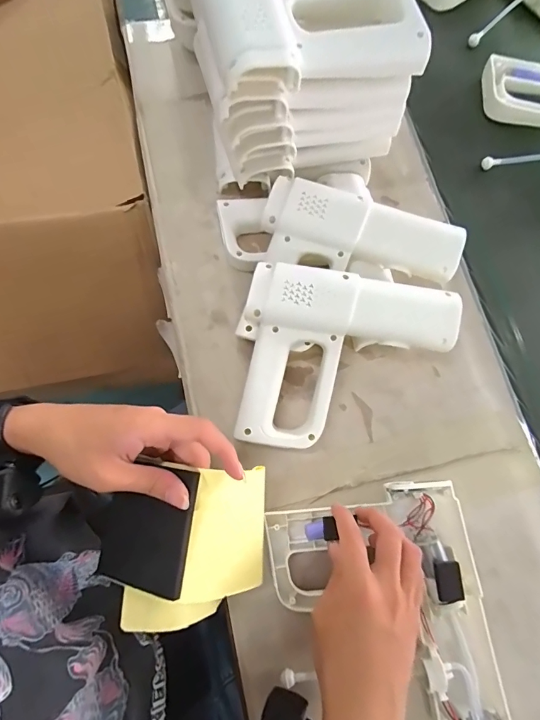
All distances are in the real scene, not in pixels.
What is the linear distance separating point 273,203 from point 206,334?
0.504ft

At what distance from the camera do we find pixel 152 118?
1.725ft

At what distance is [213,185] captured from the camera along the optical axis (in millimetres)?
498

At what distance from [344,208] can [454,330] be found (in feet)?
0.543

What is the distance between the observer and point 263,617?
1.230 ft

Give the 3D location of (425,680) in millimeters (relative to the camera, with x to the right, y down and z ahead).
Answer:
(132, 273, 338)

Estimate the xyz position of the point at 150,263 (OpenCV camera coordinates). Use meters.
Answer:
(-0.157, -0.127, 0.545)

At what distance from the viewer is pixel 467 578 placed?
36.6 cm

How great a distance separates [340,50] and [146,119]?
27.6cm

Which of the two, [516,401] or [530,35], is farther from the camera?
[530,35]

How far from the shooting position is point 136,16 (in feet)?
1.854

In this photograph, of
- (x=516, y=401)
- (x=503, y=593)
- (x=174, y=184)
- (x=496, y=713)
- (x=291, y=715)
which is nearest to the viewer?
(x=291, y=715)

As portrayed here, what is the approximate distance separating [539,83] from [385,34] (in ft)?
1.144

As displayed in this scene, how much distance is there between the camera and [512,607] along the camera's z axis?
1.245ft

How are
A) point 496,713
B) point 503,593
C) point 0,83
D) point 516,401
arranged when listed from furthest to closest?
1. point 0,83
2. point 516,401
3. point 503,593
4. point 496,713

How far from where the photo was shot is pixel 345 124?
1.385ft

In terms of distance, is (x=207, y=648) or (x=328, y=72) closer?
(x=328, y=72)

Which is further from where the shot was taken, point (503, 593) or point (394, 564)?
point (503, 593)

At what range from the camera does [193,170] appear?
50.2 cm

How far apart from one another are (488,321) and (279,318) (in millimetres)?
262

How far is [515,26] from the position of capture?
600mm

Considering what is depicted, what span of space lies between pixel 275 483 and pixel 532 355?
0.343 m

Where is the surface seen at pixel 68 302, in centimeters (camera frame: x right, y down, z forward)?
(-27.0, -7.7, 55.3)
